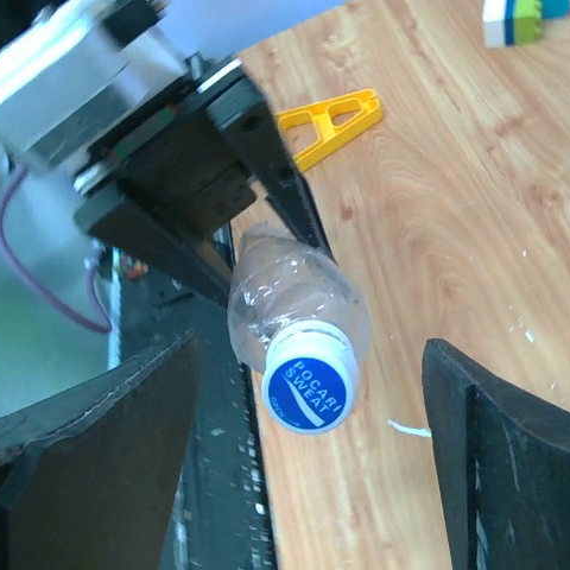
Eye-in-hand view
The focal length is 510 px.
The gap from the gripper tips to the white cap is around 1.0 cm.
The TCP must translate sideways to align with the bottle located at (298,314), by 0.6 cm to the left.
